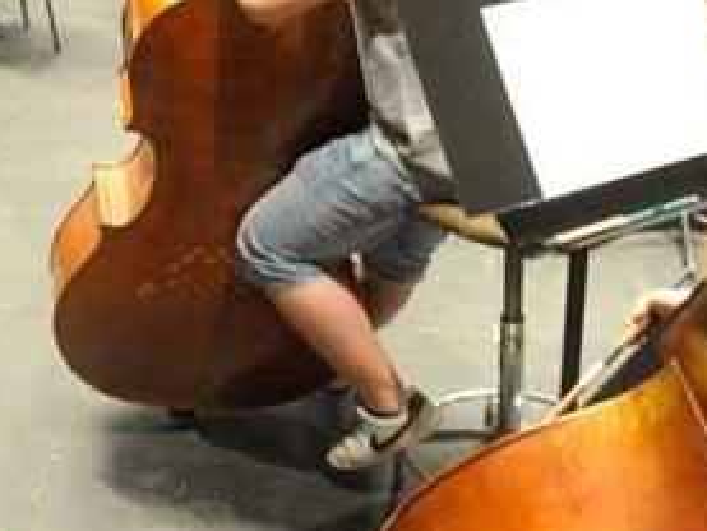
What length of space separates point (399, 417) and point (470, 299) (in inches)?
42.5

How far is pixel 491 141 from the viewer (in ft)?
8.11

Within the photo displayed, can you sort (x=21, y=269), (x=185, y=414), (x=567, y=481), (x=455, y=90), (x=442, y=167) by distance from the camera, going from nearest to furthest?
1. (x=567, y=481)
2. (x=455, y=90)
3. (x=442, y=167)
4. (x=185, y=414)
5. (x=21, y=269)

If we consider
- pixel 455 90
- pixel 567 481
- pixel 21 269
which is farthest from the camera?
pixel 21 269

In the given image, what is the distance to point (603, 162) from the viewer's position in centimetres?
257

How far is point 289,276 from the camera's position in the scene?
3121 mm

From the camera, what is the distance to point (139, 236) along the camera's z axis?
3197 mm

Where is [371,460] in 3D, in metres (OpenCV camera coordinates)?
(0.03, 0.42, 3.40)

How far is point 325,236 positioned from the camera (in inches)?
121

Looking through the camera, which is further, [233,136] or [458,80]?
[233,136]

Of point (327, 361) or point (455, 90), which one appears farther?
point (327, 361)

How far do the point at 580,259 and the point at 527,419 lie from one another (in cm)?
76

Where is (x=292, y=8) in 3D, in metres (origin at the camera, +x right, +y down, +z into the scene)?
(-0.12, -0.49, 2.90)

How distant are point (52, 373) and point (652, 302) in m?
2.04

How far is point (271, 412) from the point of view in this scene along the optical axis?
147 inches

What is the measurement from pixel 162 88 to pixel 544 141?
0.89m

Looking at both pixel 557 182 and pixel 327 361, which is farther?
pixel 327 361

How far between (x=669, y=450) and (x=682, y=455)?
0.02 metres

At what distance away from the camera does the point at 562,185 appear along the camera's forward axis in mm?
2527

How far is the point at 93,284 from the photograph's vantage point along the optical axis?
326cm

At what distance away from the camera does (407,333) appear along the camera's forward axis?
414 cm

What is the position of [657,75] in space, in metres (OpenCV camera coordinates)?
(0.50, -0.32, 2.64)

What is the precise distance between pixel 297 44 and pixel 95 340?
0.81 metres
